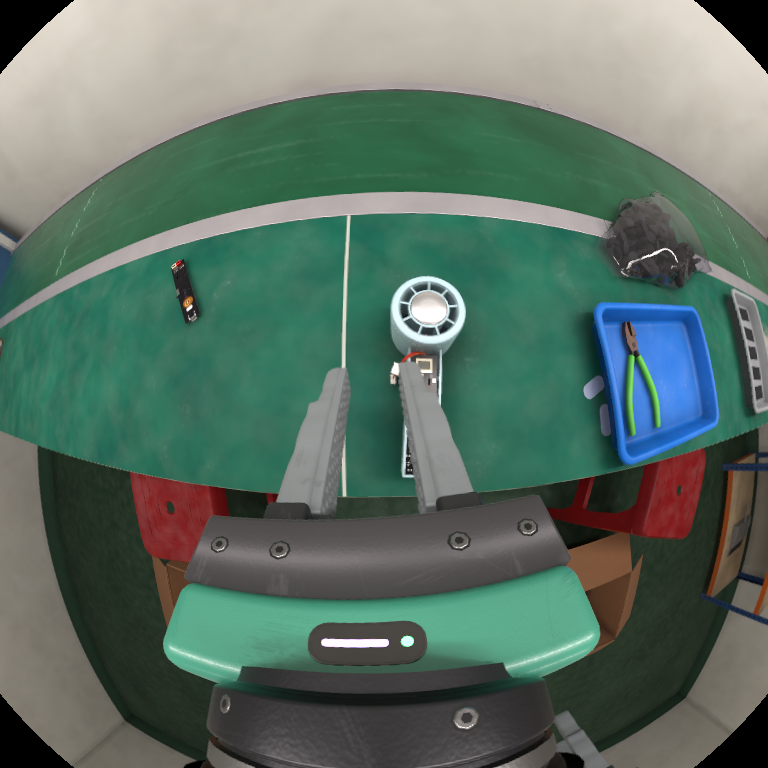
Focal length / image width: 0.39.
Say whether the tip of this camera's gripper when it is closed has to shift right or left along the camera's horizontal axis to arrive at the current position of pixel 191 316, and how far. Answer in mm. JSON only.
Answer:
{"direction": "left", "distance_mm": 196}

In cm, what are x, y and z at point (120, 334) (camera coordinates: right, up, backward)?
(-33.3, 6.3, -26.8)

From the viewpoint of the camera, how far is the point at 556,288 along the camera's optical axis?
0.261 meters

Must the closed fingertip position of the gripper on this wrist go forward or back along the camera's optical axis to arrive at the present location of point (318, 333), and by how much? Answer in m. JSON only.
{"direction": "forward", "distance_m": 0.090}

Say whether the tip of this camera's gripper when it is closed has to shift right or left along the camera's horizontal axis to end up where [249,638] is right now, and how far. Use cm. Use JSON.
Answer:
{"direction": "left", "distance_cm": 1.7}

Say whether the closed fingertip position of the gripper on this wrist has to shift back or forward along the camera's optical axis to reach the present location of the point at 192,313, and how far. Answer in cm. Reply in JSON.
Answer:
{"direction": "forward", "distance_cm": 9.4}

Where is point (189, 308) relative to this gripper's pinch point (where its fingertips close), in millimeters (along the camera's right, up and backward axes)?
(-202, 77, -95)

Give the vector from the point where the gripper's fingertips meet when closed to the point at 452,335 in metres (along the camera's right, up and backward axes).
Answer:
(0.053, 0.030, -0.032)

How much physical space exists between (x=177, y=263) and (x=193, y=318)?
87 millimetres

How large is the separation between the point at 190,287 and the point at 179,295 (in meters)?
0.017

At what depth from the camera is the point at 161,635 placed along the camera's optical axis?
32.36 inches

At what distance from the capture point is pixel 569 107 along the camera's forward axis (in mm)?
370

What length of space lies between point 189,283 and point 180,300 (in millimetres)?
22

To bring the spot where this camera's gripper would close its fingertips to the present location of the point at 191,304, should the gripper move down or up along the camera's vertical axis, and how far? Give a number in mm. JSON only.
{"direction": "up", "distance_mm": 82}

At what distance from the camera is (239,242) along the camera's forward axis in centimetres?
28.0

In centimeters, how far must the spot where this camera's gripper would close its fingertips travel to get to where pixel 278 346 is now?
13.0

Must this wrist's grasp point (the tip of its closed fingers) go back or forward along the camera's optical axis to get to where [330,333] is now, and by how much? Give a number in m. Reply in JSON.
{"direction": "forward", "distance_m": 0.090}

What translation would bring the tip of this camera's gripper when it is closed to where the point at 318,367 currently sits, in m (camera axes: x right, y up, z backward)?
(-0.051, 0.011, -0.085)

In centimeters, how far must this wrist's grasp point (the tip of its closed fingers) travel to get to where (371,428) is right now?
8.5

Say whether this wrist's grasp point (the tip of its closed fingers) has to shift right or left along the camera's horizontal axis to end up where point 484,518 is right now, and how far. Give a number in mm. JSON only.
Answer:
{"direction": "right", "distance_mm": 27}
